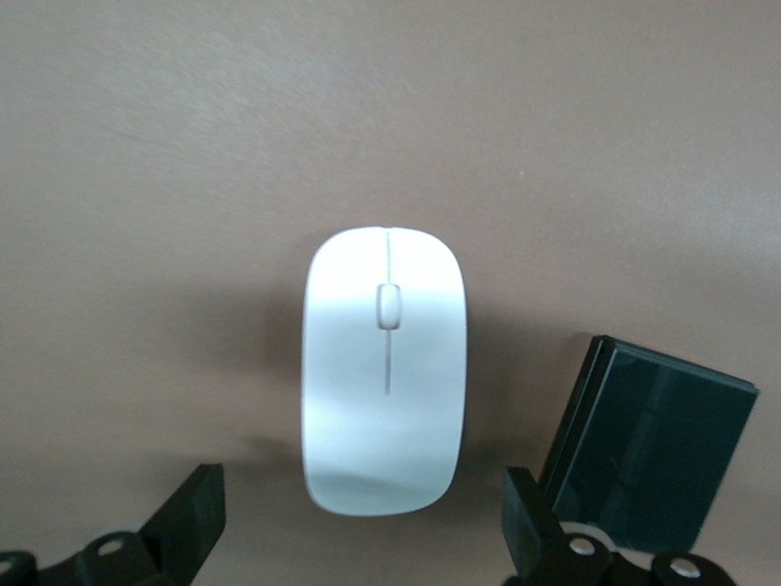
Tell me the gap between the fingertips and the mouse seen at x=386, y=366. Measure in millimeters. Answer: about 42 millimeters
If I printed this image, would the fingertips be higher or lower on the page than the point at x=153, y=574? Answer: higher
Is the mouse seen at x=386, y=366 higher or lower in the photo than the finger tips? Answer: higher
